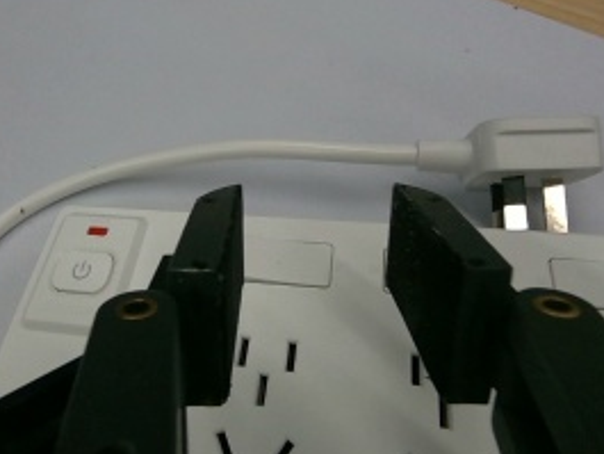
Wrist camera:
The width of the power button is 0.018 m.
